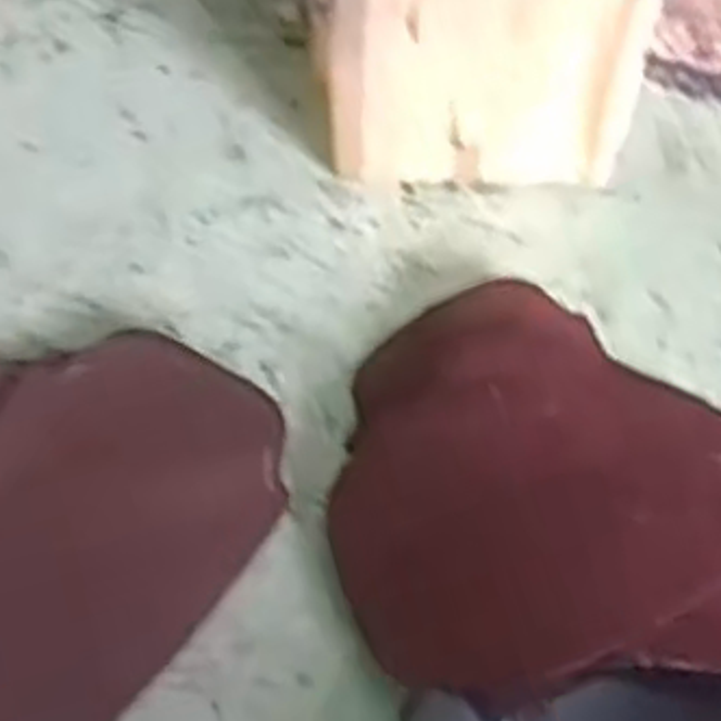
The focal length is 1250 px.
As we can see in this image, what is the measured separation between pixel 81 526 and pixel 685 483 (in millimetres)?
205

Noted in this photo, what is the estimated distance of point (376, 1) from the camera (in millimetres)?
449

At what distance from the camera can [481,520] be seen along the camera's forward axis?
411 mm

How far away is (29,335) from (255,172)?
0.12 meters

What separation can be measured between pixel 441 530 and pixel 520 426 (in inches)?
1.84

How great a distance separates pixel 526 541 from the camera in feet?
1.33

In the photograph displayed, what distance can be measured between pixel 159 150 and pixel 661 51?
24.0 centimetres

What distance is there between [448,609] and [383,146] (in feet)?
0.65

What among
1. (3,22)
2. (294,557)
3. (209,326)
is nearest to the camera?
(294,557)

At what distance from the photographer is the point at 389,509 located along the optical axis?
42.5 centimetres

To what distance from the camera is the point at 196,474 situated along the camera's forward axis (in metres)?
0.44

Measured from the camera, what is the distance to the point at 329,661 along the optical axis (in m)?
0.42

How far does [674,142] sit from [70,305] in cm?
27.7

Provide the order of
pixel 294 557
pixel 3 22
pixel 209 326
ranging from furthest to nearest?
pixel 3 22 → pixel 209 326 → pixel 294 557

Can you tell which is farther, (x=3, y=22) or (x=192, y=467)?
(x=3, y=22)

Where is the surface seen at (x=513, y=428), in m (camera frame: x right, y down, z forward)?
(0.052, 0.023, 0.428)

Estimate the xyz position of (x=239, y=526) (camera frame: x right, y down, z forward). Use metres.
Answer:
(-0.042, 0.057, 0.432)

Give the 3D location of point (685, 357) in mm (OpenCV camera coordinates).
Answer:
(129, -2, 497)

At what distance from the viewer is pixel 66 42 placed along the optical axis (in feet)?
1.87

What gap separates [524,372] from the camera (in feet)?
1.47

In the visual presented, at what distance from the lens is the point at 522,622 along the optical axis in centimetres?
39.2

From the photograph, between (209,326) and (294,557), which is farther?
(209,326)
